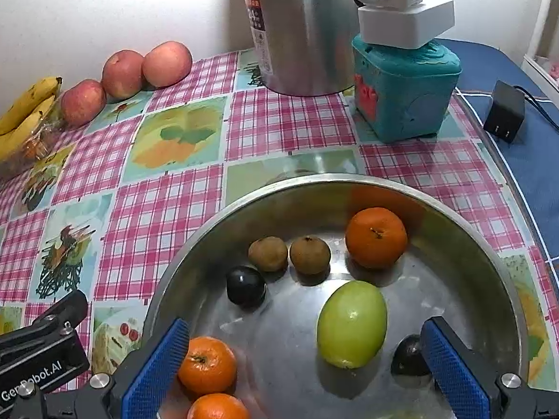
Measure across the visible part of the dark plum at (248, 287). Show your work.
Actual span ≈ 2.6 cm
Opposite edges: (226, 287), (266, 287)
Span in pixels = 266 − 226 = 40 px
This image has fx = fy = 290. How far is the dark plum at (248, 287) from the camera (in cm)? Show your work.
Distance from the camera = focal length × actual span ÷ span in pixels = 290 × 2.6 ÷ 40 = 18.9 cm
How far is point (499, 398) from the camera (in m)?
0.06
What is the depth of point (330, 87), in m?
0.29
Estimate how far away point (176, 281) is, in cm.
17.4
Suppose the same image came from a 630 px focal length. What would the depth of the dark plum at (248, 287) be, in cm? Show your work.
Distance from the camera = focal length × actual span ÷ span in pixels = 630 × 2.6 ÷ 40 = 41.0 cm
